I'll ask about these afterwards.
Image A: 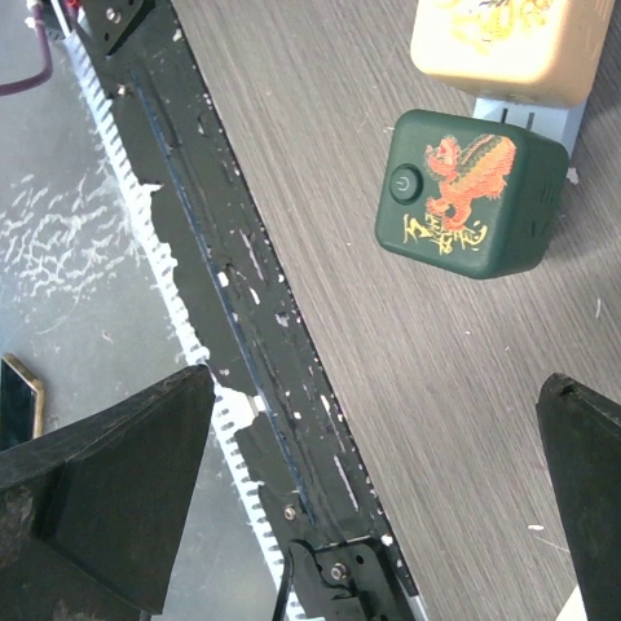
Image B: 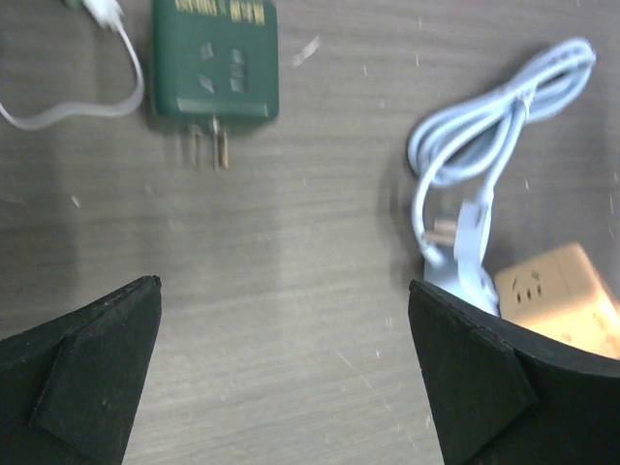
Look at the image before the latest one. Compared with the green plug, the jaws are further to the left in the image.
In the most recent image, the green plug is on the left.
